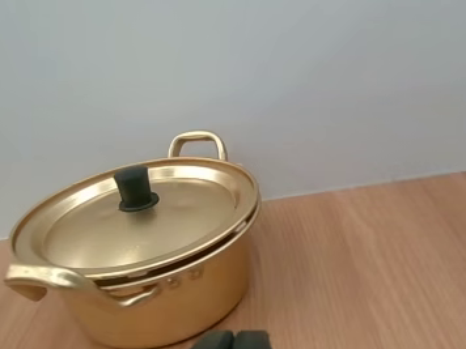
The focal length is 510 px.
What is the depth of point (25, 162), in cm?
46.6
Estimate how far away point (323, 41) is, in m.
0.43
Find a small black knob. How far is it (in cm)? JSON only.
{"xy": [139, 198], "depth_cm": 34.2}
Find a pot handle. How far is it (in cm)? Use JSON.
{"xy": [194, 136], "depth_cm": 42.9}
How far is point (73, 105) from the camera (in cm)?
44.2
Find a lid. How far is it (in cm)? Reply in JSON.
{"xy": [130, 221], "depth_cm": 33.0}
